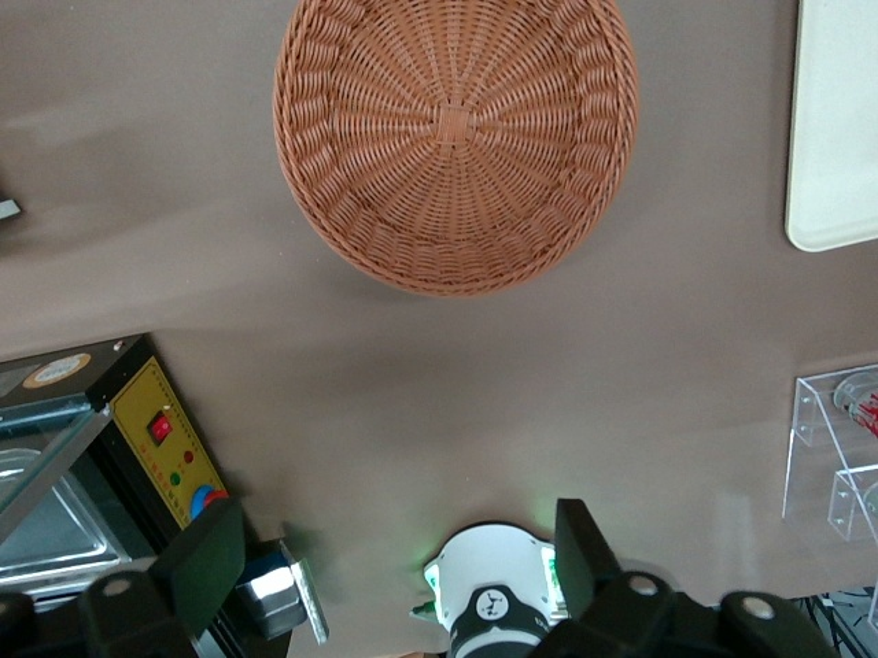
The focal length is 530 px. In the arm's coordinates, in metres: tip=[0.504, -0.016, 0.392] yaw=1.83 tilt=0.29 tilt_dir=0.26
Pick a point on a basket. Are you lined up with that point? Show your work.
Basket: at (456, 130)
Spot straight below the gripper: (427, 216)
Error right in the image ≈ 0.027 m
Error up in the image ≈ 0.077 m
Image right, in the arm's axes = (cos(yaw), sin(yaw)) = (cos(1.83), sin(1.83)) = (-0.256, 0.967)
Image up, in the arm's axes = (-sin(yaw), cos(yaw)) = (-0.967, -0.256)
Move = error right · image right + error up · image up = 0.027 · (-0.256, 0.967) + 0.077 · (-0.967, -0.256) = (-0.081, 0.006) m
New position = tip + move = (0.504, -0.016) + (-0.081, 0.006) = (0.423, -0.010) m
Distance to move = √((-0.081)² + 0.006²) = 0.081 m
Lined up (within 0.02 m)? 0.081 ≥ 0.02, so no
